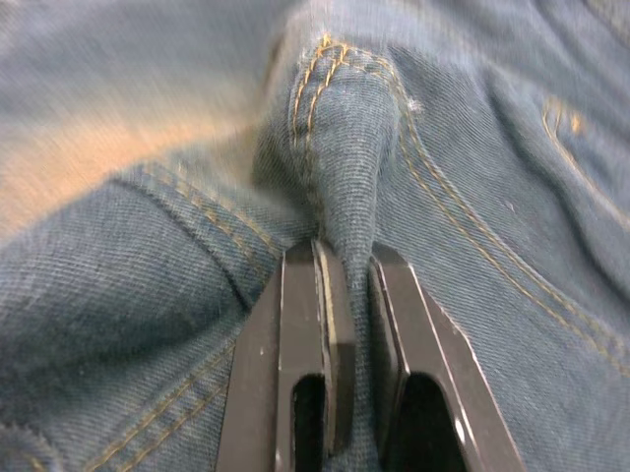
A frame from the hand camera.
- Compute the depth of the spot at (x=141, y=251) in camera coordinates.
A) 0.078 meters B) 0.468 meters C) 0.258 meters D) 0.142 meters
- A)
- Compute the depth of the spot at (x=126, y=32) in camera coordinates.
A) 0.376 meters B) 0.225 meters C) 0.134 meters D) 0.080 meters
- C)
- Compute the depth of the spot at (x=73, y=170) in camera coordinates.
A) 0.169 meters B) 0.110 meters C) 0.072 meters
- B)
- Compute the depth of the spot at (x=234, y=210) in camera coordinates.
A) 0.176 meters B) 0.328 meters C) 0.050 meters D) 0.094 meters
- D)
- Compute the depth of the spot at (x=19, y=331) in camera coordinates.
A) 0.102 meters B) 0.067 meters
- B)
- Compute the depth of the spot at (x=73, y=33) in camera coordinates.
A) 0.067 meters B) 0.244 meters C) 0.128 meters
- C)
